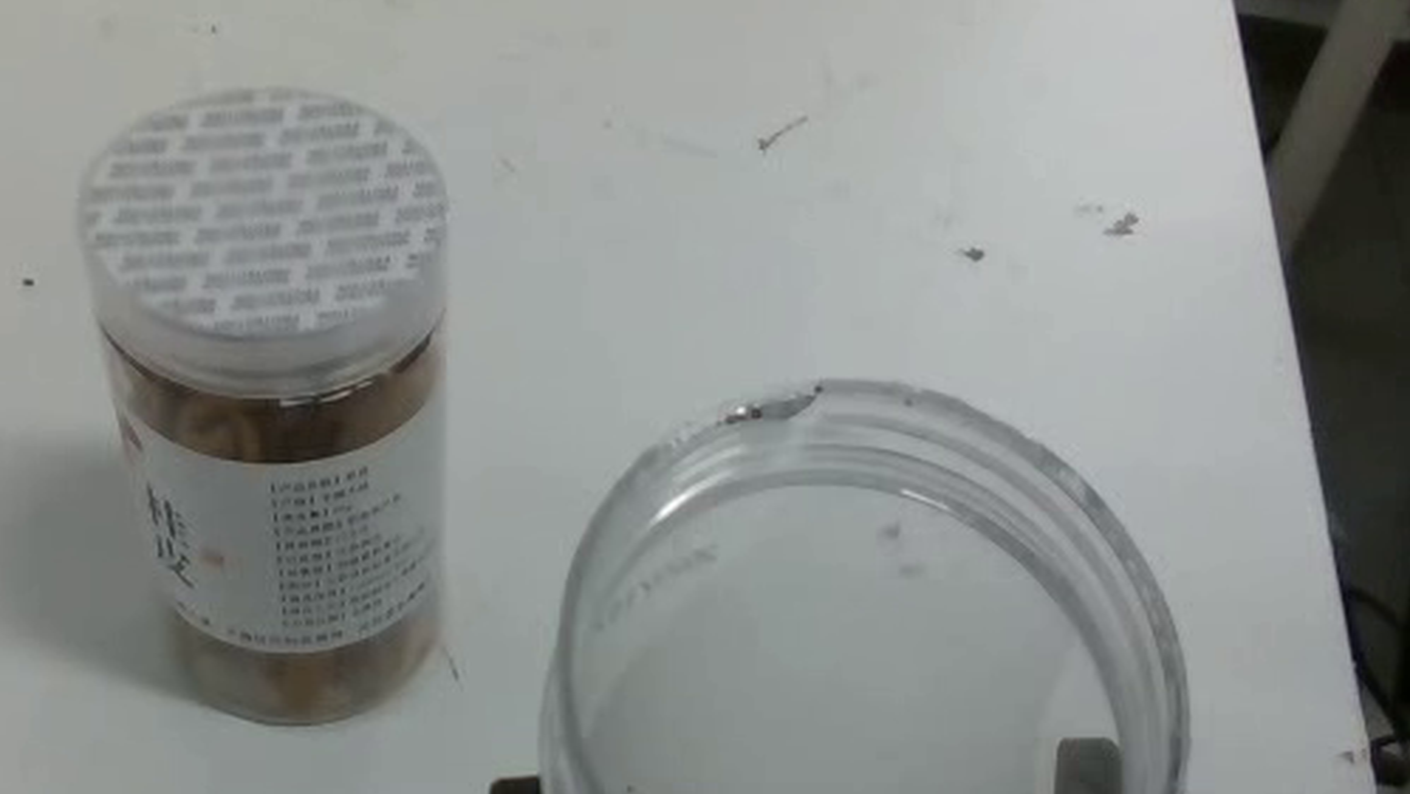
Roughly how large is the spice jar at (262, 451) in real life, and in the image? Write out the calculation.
Real size: about 13.0 cm
Endpoints: (262, 91), (262, 719)
Size in the image = 719 - 91 = 628 px
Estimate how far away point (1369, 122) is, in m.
1.381
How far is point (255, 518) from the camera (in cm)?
31.4
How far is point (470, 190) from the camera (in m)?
0.479
